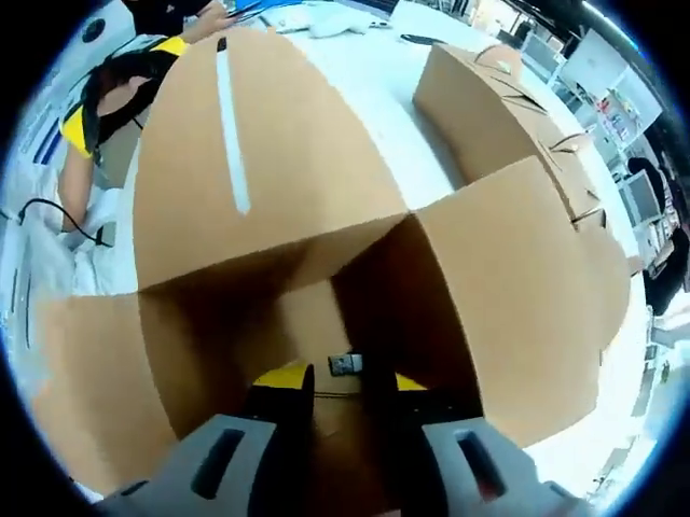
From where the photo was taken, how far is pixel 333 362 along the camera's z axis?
0.116 meters

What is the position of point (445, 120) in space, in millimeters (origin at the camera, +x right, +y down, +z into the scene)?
(90, -131, 169)

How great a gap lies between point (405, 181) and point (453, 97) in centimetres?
9.6

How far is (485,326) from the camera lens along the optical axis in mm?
62

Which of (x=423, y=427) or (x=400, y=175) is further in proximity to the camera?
(x=400, y=175)

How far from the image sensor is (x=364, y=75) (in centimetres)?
20.9

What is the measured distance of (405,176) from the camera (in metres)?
0.168

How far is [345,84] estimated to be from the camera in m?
0.199

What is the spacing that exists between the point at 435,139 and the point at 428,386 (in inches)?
8.01

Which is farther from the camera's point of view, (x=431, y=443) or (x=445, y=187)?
(x=445, y=187)

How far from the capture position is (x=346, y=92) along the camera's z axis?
19.5 cm

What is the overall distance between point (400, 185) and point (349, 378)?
5.48 inches

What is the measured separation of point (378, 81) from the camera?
0.207 m

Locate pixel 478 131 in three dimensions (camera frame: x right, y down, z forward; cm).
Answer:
(10.3, -10.2, 13.9)

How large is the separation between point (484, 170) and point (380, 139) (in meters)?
0.093

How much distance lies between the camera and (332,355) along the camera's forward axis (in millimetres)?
117

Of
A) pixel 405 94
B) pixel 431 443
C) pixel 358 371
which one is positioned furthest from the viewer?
pixel 405 94

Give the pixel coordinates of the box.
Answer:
(270, 194)
